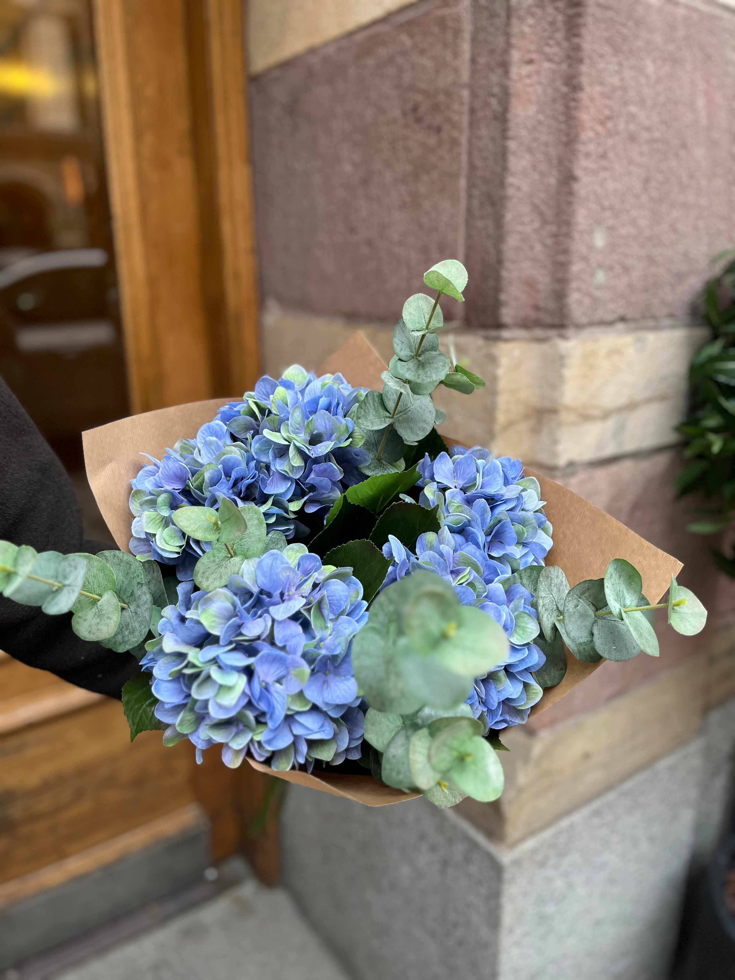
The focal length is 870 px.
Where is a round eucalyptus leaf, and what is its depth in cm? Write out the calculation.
Location: (551, 599)
Edge pixels: (548, 640), (554, 565)
Span in pixels = sqrt((554 - 548)^2 + (640 - 565)^2) = 75 px
Actual span: about 5.2 cm
Distance = focal length * actual span / span in pixels = 870 * 5.2 / 75 = 60.3 cm
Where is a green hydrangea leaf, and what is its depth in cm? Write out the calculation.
Location: (381, 489)
Edge pixels: (317, 553), (417, 475)
Span in pixels = sqrt((417 - 317)^2 + (553 - 475)^2) = 127 px
Actual span: about 9.3 cm
Distance = focal length * actual span / span in pixels = 870 * 9.3 / 127 = 63.7 cm
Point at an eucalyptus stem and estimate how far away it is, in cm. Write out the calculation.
Location: (401, 393)
Edge pixels: (377, 460), (440, 293)
Span in pixels = sqrt((440 - 377)^2 + (460 - 293)^2) = 178 px
Actual span: about 13.0 cm
Distance = focal length * actual span / span in pixels = 870 * 13.0 / 178 = 63.5 cm
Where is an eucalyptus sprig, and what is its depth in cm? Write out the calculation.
Location: (414, 376)
Edge pixels: (376, 474), (455, 259)
Span in pixels = sqrt((455 - 376)^2 + (474 - 259)^2) = 229 px
Actual span: about 16.4 cm
Distance = focal length * actual span / span in pixels = 870 * 16.4 / 229 = 62.3 cm
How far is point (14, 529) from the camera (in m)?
0.672
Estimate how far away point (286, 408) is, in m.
0.641
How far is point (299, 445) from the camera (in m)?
0.617
